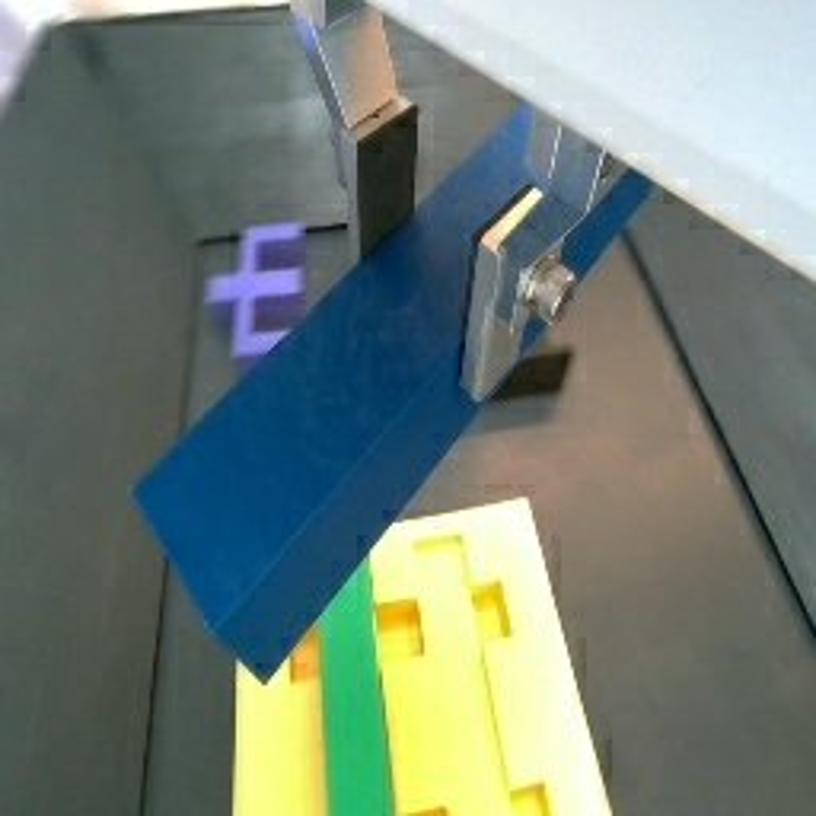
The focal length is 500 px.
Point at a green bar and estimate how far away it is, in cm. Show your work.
Location: (358, 769)
Edge pixels: (324, 691), (382, 688)
Size in pixels = sqrt((382 - 324)^2 + (691 - 688)^2) = 58 px
Real size: about 3.6 cm
Depth = focal length * real size / size in pixels = 500 * 3.6 / 58 = 31.0 cm
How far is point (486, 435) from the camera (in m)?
0.50
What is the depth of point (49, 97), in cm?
51.6
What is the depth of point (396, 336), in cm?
15.2
